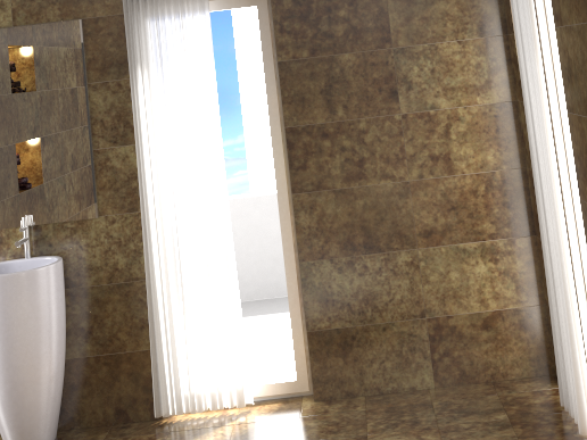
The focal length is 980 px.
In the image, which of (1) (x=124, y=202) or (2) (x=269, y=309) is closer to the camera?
(1) (x=124, y=202)

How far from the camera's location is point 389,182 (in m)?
5.44

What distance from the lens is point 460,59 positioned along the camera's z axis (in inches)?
209

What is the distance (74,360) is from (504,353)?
7.45ft

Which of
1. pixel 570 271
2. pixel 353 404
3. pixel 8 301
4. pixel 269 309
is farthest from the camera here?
pixel 269 309

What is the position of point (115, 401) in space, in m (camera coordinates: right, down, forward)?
(-0.93, 0.91, 5.68)

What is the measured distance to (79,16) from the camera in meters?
5.38

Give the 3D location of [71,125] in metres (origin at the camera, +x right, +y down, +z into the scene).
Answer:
(-1.21, -0.51, 5.47)

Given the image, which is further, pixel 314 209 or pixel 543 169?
pixel 314 209

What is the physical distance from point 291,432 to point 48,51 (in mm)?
2323

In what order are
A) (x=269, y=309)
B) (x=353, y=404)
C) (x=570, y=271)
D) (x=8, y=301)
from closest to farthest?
(x=570, y=271) → (x=8, y=301) → (x=353, y=404) → (x=269, y=309)

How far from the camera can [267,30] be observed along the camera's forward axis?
544 centimetres

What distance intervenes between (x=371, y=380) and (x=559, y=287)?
1.29 metres

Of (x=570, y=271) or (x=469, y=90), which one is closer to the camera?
(x=570, y=271)

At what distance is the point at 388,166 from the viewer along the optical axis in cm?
542

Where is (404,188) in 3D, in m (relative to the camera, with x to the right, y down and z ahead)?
(0.60, -0.17, 5.44)

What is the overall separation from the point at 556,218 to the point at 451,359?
129 cm

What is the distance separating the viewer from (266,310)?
7.82m

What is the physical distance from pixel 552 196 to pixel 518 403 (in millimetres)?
1188

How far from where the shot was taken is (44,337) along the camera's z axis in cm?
528

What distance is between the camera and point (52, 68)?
5424 mm

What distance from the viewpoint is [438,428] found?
5053mm

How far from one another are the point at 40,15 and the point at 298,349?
230cm
